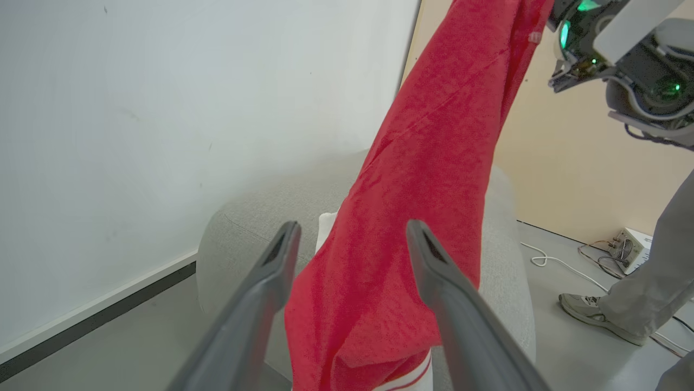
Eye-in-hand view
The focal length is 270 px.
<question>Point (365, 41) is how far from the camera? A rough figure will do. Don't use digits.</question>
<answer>One hundred seven centimetres</answer>
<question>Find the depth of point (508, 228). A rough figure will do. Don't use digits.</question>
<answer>Fifty-seven centimetres</answer>
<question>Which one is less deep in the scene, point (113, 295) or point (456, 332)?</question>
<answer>Point (456, 332)</answer>
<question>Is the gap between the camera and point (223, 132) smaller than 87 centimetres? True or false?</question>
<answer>True</answer>
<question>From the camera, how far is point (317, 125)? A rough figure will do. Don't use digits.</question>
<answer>One hundred centimetres</answer>
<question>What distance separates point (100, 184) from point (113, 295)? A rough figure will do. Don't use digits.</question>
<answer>Twenty-five centimetres</answer>
